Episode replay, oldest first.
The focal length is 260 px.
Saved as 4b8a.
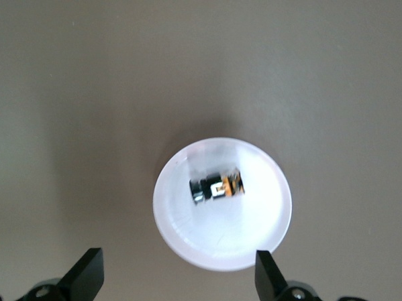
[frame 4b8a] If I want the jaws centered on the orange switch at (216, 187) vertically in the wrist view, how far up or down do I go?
0.010 m up
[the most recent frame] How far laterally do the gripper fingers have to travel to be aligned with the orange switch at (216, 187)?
0.034 m to the right
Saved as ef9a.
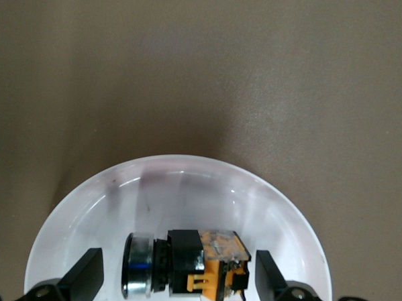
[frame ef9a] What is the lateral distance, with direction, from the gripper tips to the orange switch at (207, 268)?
0.015 m to the right
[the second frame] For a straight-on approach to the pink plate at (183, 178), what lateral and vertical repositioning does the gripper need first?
0.002 m to the right and 0.050 m up
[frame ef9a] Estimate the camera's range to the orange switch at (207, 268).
~0.134 m
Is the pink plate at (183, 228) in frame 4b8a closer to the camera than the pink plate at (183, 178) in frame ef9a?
nope
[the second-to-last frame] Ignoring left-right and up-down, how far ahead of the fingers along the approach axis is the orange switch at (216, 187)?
~0.158 m
